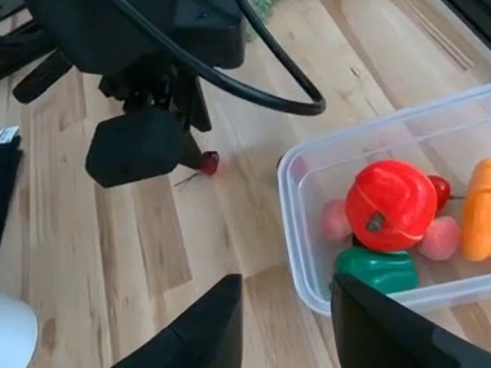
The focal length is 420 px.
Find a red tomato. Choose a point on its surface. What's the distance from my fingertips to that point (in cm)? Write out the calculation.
Where the fingertips would meet: pixel (293, 290), depth ≈ 10.9 cm
Red tomato: pixel (392, 194), depth ≈ 26.3 cm
Forward = object depth - fingertip depth = 26.3 - 10.9 = 15.4 cm
Right of the fingertips ≈ 7.7 cm
Down from the fingertips ≈ -3.4 cm
Straight-line distance = √(forward² + right² + down²) = √(15.4² + 7.7² + (-3.4)²) = 17.6 cm
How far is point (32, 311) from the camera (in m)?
0.414
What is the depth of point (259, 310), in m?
0.337
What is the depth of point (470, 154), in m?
0.332
